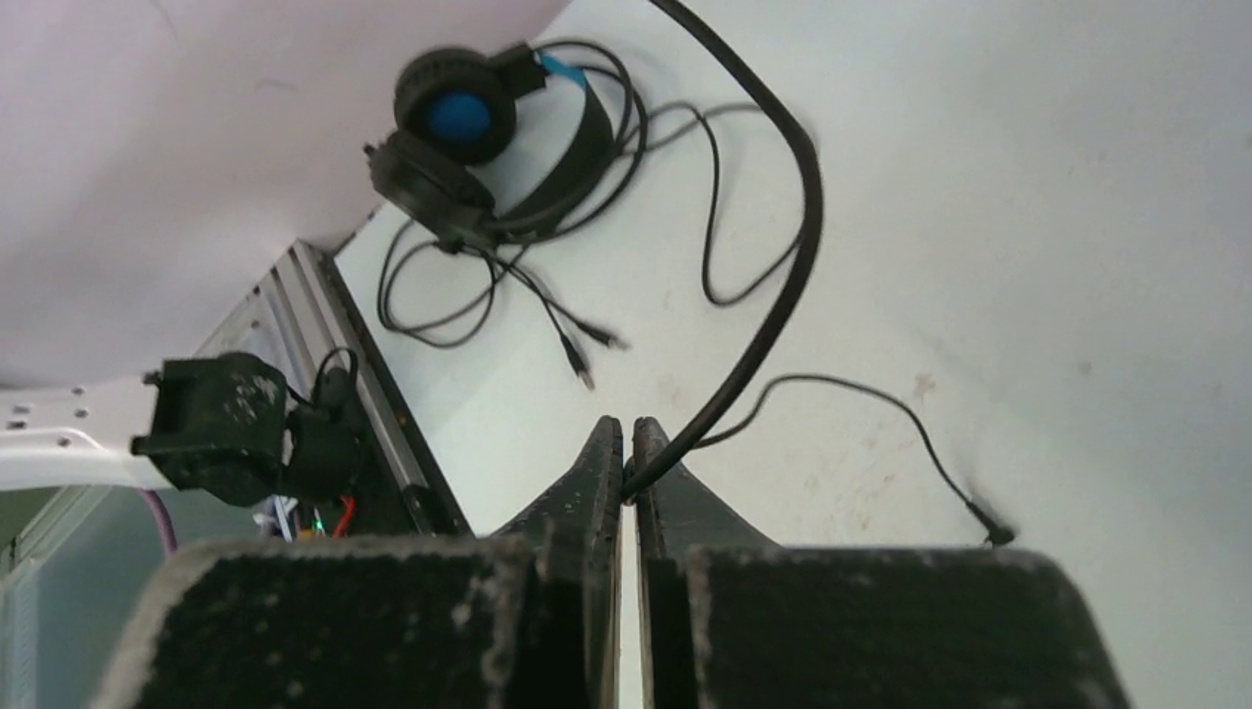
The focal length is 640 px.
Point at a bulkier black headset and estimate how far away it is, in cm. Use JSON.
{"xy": [462, 87], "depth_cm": 51.1}
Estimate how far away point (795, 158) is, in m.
0.418
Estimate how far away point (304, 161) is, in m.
0.650
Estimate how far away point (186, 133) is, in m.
0.579
